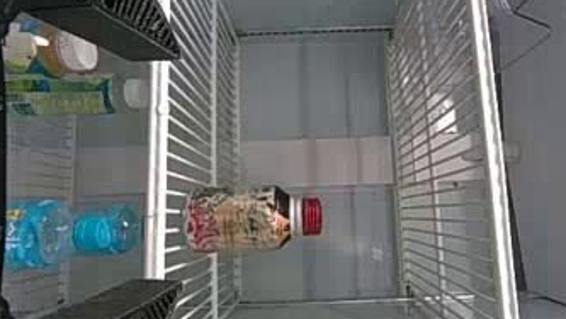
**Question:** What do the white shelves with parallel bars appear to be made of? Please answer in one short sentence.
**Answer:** The shelves appear to be made of white-coated metal wire.

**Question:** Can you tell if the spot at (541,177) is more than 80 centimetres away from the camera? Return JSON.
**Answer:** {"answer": false}

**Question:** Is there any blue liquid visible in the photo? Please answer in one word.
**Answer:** Yes

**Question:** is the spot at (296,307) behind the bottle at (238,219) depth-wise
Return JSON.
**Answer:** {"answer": true}

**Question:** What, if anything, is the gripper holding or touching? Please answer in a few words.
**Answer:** Nothing that can be seen.

